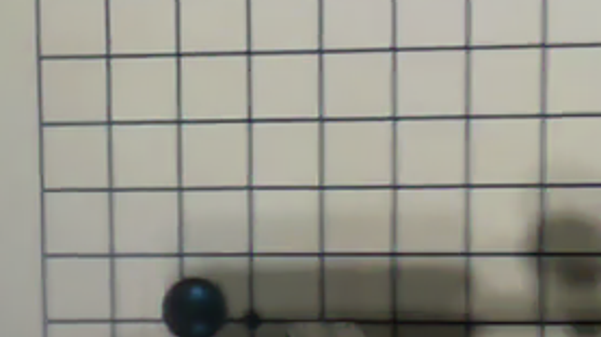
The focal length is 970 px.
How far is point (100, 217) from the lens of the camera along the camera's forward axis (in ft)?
1.08

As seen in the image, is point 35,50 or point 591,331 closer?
point 35,50

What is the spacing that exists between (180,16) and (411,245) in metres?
0.11

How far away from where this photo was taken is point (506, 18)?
329mm

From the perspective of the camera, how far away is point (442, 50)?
0.33 meters

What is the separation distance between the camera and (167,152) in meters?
0.33

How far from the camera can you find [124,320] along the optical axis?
13.10 inches

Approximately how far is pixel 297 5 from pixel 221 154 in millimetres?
56

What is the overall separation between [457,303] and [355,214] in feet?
0.15

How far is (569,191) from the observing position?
13.27 inches

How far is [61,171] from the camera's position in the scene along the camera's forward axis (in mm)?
326

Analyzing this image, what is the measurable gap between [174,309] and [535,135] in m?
0.13

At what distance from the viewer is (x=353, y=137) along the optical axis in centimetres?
33.1

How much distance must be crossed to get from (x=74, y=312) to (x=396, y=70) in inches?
5.36

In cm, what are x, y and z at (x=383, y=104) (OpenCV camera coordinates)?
(2.7, -2.1, 33.0)

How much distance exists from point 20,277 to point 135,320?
0.04 metres

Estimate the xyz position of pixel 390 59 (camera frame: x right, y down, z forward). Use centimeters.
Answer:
(2.9, -3.6, 32.8)

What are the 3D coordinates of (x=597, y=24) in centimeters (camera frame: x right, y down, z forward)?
(9.5, -4.7, 33.1)

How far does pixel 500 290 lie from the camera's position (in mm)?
339
